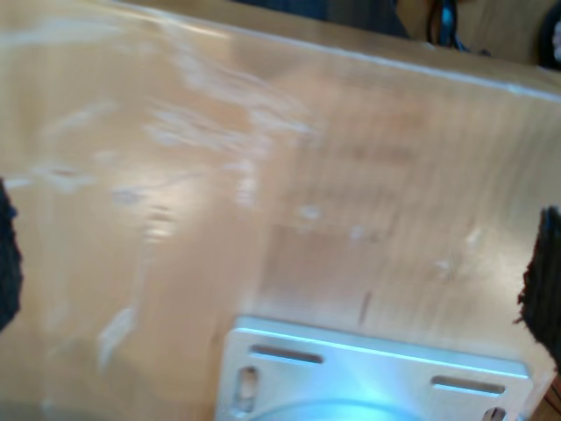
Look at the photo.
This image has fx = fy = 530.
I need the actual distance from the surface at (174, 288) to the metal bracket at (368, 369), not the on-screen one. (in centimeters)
In the real scene, the surface at (174, 288) and the metal bracket at (368, 369) are separated by 8.7cm, point to point.
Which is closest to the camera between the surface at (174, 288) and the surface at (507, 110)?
Of the surface at (174, 288) and the surface at (507, 110), the lower depth value goes to the surface at (507, 110).
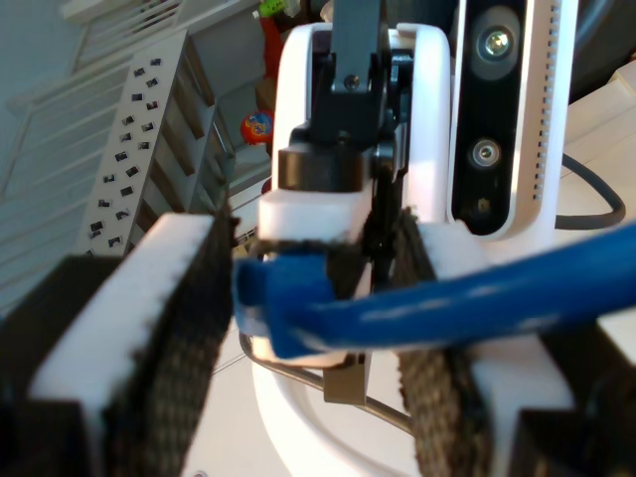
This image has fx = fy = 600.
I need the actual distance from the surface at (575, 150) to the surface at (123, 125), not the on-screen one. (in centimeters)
In the real scene, the surface at (575, 150) and the surface at (123, 125) are separated by 219.1cm, point to point.
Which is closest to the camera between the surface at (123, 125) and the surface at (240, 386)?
Of the surface at (123, 125) and the surface at (240, 386), the lower depth value goes to the surface at (240, 386).
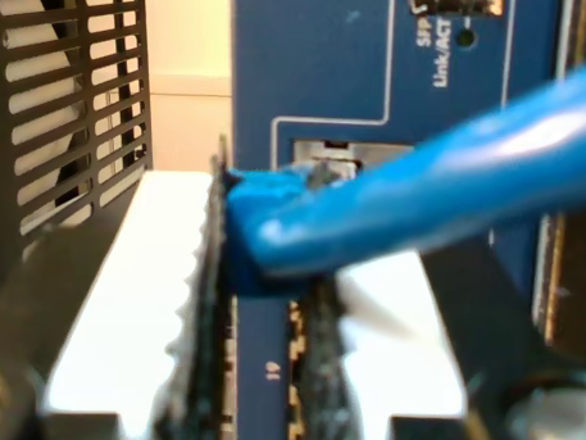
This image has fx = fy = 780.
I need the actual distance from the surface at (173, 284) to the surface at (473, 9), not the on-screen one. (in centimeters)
In the real scene, the surface at (173, 284) and the surface at (473, 9) are separated by 6.2cm, point to point.
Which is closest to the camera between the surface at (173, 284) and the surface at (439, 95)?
Of the surface at (173, 284) and the surface at (439, 95), the lower depth value goes to the surface at (173, 284).
